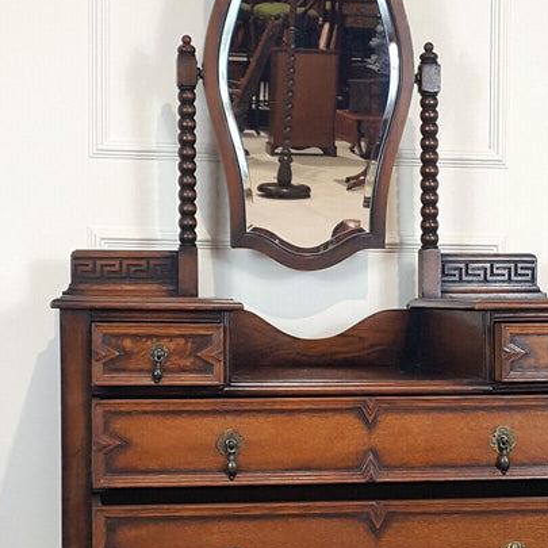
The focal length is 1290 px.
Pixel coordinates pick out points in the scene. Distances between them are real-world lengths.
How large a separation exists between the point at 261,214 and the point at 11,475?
0.76m

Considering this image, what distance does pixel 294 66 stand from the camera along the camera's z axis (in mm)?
2671

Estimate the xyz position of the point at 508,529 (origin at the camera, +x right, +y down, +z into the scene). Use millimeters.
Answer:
(402, 439, 2176)

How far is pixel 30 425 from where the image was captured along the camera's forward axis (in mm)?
2723

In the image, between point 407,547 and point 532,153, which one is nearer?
point 407,547

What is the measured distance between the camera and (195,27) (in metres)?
2.77

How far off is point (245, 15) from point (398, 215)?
53 centimetres

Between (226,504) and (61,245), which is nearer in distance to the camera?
(226,504)

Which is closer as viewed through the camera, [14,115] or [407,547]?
[407,547]

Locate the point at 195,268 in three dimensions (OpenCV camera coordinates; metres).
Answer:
(-0.16, -0.01, 2.60)

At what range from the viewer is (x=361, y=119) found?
270cm

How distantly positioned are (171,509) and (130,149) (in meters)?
0.91

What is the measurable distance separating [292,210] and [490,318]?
2.00 ft

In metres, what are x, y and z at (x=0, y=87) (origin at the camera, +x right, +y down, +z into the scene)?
(-0.57, -0.39, 2.74)

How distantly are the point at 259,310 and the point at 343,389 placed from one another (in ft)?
2.02

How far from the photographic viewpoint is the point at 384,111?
8.88ft

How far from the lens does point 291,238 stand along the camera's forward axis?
8.86 ft

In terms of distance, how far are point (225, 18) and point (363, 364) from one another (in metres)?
0.76

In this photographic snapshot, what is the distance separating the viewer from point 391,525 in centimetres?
216

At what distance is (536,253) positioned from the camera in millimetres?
2852

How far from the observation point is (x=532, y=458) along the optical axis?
2207 mm
